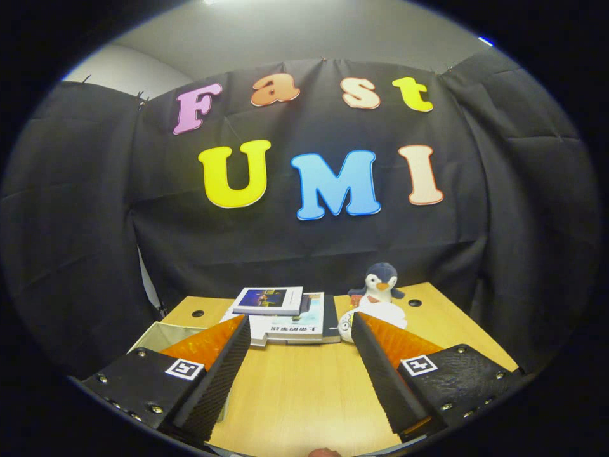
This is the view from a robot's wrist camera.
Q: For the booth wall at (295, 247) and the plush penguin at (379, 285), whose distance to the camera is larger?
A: The booth wall is further away.
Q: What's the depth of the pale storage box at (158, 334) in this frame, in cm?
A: Looks like 38.6 cm.
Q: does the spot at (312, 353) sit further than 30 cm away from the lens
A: Yes.
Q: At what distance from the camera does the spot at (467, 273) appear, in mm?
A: 746 mm from the camera.
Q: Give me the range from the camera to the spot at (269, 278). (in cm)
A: I'd estimate 91.0 cm.
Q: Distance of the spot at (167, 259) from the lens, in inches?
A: Looks like 36.1 in.
